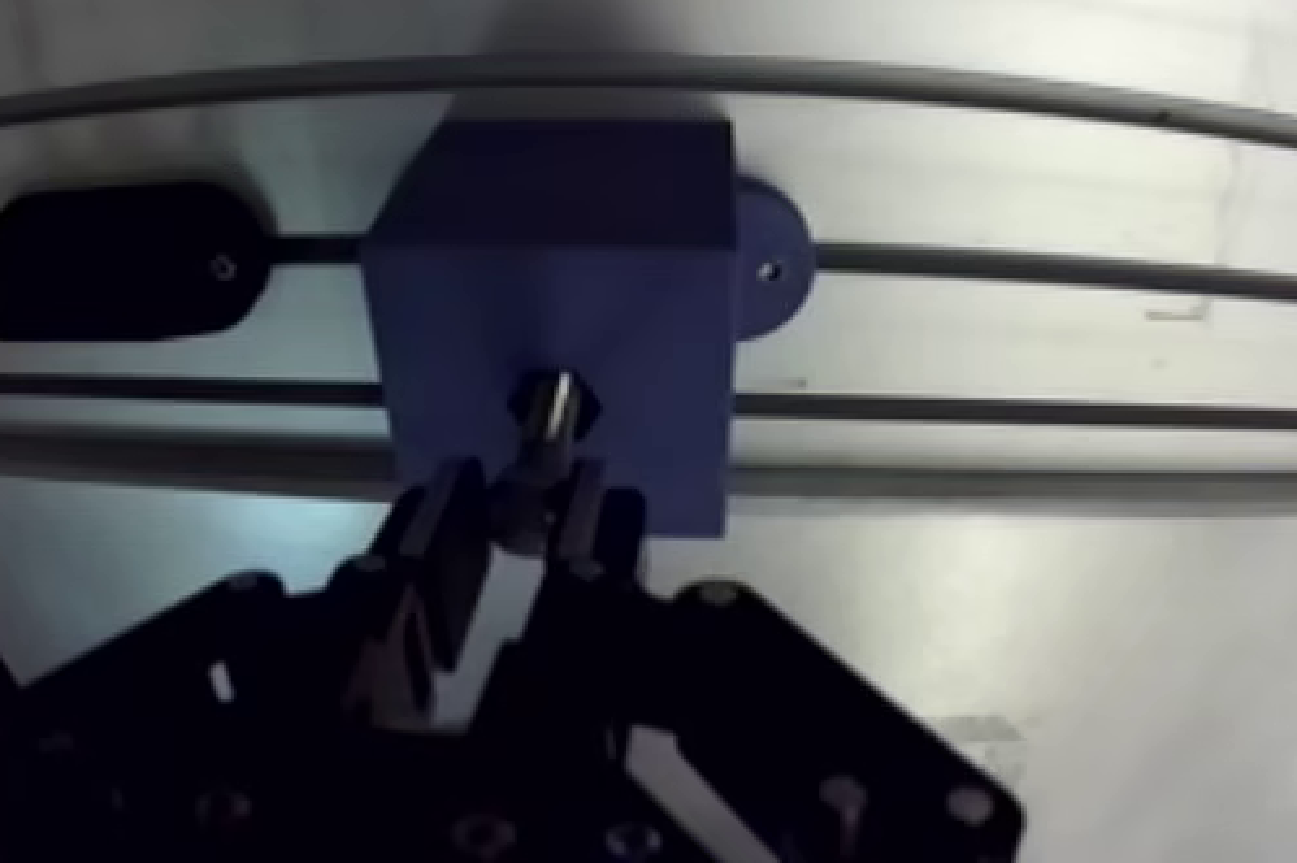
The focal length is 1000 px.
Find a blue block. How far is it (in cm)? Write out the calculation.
Pixel: (547, 243)
Endpoints: (375, 328), (734, 328)
Size in pixels = 734 - 375 = 359 px
True size: about 7.3 cm
Distance from the camera = focal length * true size / size in pixels = 1000 * 7.3 / 359 = 20.3 cm
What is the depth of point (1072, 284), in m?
0.27
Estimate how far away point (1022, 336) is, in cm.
27.8
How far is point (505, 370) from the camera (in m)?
0.20
